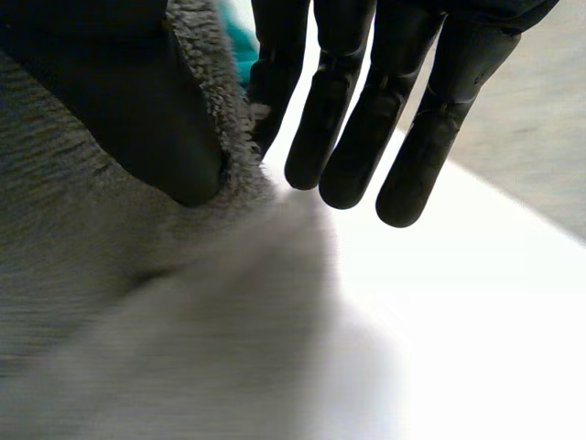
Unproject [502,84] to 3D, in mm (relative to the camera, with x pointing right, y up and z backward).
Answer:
(356, 222, -599)

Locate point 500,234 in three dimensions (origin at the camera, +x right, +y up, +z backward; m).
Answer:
(0.220, -0.018, -0.374)

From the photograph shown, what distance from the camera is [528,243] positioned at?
38.4cm

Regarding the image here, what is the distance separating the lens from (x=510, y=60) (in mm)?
588

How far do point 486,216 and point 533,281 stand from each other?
135mm

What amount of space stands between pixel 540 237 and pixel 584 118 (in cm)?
20.9

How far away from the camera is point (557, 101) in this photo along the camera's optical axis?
52.3 centimetres

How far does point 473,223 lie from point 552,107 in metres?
0.30

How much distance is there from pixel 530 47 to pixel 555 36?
0.112ft

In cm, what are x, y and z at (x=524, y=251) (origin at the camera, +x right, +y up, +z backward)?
(23.1, -3.4, -35.3)

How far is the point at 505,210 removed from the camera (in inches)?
18.74

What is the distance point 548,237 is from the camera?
0.43m

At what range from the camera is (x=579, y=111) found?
0.50 m

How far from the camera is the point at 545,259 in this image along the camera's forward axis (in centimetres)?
35.4

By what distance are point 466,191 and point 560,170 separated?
152 millimetres

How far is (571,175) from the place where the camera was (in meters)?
0.50

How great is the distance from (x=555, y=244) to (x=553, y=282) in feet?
0.46

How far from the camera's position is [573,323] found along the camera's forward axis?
256mm
